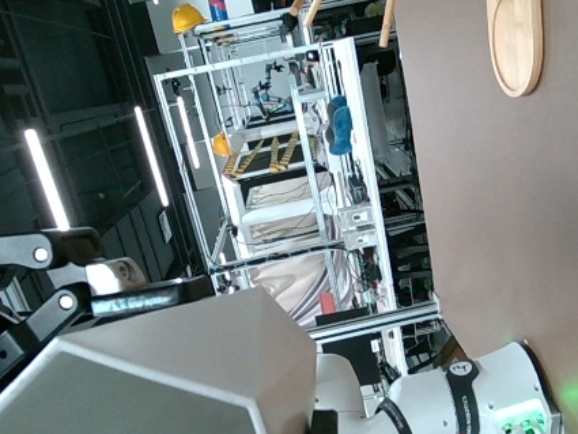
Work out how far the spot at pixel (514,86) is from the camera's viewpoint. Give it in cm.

about 69.8cm

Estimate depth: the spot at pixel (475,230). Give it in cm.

about 105.9cm

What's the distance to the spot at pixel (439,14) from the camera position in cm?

about 100.7cm

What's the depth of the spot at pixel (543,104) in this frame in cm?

about 65.6cm

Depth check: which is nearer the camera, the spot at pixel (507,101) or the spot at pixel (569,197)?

the spot at pixel (569,197)

